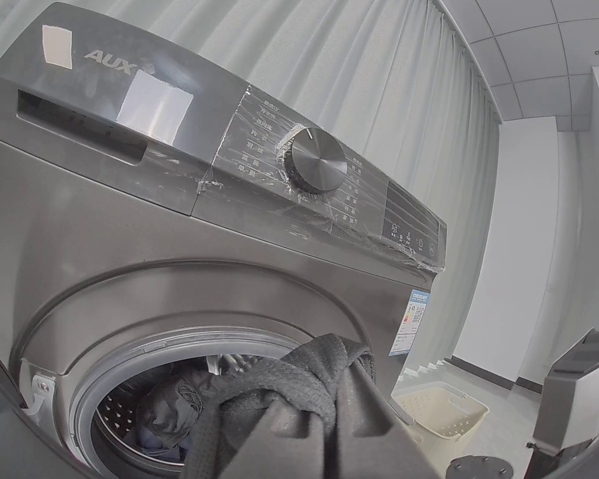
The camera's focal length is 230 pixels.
1. please estimate depth for the spot at (x=241, y=316)
approx. 20.8 centimetres
2. Which is the closer of the two, the spot at (x=346, y=223) or the spot at (x=463, y=305)?
the spot at (x=346, y=223)
3. How far is the spot at (x=173, y=287) from me, looking through this camera?
approx. 17.3 centimetres
4. Camera-to-spot at (x=244, y=277) range?
approx. 20.0 centimetres
5. The spot at (x=287, y=306) is how far from the camera?
approx. 22.8 centimetres
